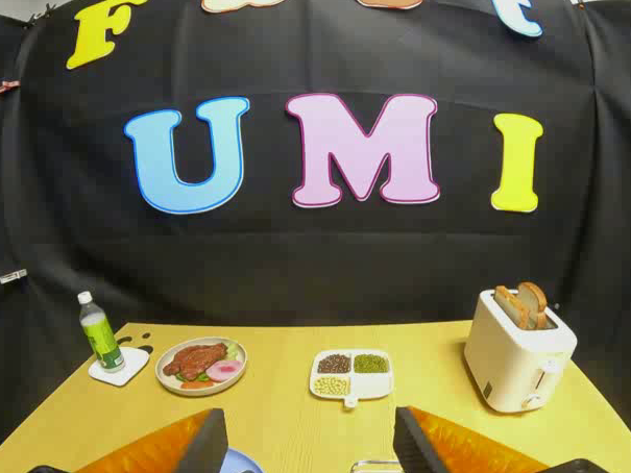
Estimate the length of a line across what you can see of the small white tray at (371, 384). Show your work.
Actual span ≈ 16.3 cm
Edge pixels: (309, 379), (393, 379)
Apparent span = 393 - 309 = 84 px
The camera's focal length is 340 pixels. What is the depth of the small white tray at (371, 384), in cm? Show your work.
Distance from the camera = focal length · actual span / apparent span = 340 · 16.3 / 84 = 66.0 cm
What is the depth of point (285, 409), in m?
0.57
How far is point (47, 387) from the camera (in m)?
0.86
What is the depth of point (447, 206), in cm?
77.0
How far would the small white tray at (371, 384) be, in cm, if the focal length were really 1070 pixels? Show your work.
Distance from the camera = focal length · actual span / apparent span = 1070 · 16.3 / 84 = 207.6 cm
